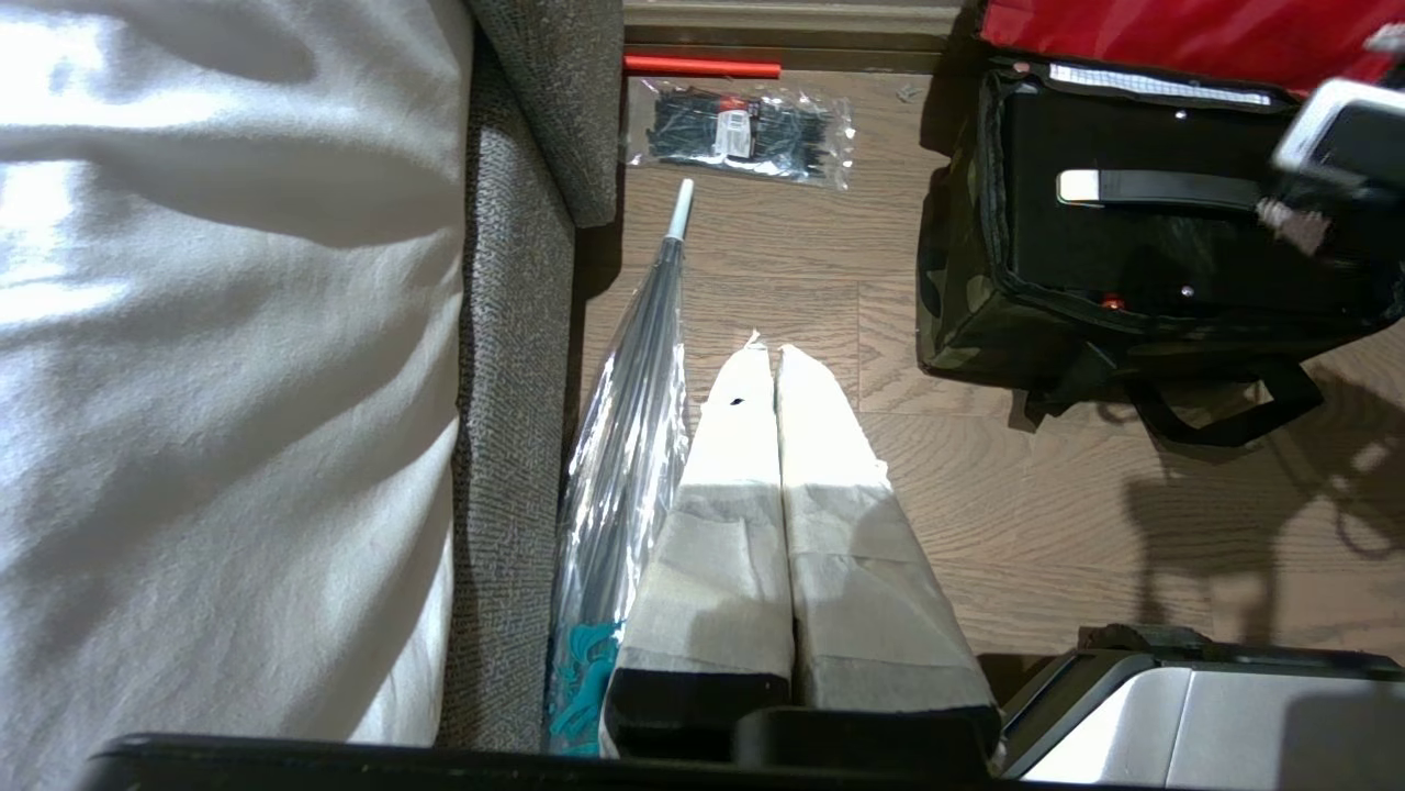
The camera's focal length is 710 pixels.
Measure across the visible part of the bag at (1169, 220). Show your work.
True size: about 29.3 cm
Endpoints: (1143, 419), (1188, 80)
Apparent size = sqrt((1188 - 1143)^2 + (419 - 80)^2) = 342 px
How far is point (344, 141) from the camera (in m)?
0.228
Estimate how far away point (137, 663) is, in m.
0.152
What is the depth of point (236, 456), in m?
0.183
